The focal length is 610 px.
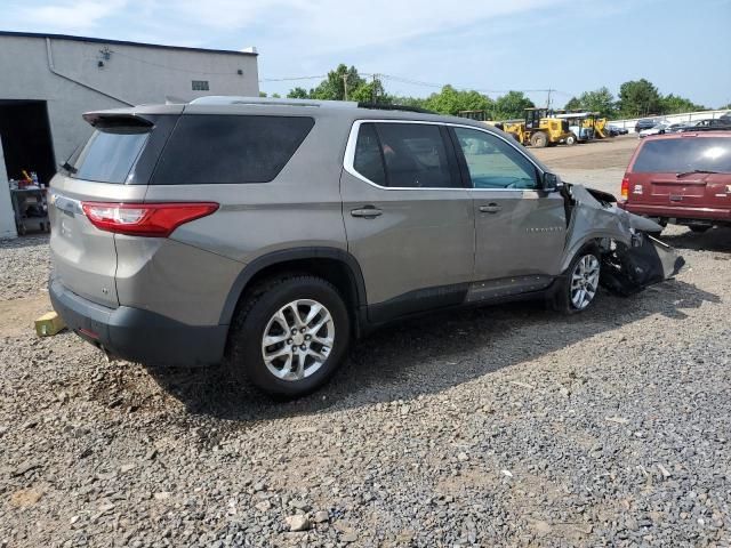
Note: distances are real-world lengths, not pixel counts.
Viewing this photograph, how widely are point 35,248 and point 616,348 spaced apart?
8754 mm

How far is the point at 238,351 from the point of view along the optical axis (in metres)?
3.52

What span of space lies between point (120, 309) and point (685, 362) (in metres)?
3.97

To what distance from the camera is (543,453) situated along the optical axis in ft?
10.8

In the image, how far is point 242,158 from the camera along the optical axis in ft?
11.5

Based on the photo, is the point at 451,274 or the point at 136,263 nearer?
the point at 136,263

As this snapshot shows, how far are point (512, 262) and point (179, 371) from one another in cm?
272

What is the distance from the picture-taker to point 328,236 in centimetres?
375

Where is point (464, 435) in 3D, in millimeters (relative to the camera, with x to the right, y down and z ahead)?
(565, 923, 3463)

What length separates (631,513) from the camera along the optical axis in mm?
2785

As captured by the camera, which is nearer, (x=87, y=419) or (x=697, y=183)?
(x=87, y=419)

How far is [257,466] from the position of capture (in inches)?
124

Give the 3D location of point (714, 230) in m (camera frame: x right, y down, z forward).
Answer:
(6.23, -0.79, 10.82)

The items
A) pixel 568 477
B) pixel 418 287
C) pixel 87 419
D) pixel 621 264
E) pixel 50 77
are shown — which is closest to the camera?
pixel 568 477

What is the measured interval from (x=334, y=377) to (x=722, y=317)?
12.6ft

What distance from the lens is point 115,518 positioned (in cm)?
270

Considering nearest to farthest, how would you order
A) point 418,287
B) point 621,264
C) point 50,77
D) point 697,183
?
point 418,287 → point 621,264 → point 697,183 → point 50,77

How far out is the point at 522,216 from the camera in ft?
16.3

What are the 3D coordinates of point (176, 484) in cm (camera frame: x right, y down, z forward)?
(-93, 103, 297)

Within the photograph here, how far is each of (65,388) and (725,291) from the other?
21.2ft

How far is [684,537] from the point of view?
8.61 ft

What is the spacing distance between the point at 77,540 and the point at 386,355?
261 centimetres

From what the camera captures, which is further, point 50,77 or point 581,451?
point 50,77
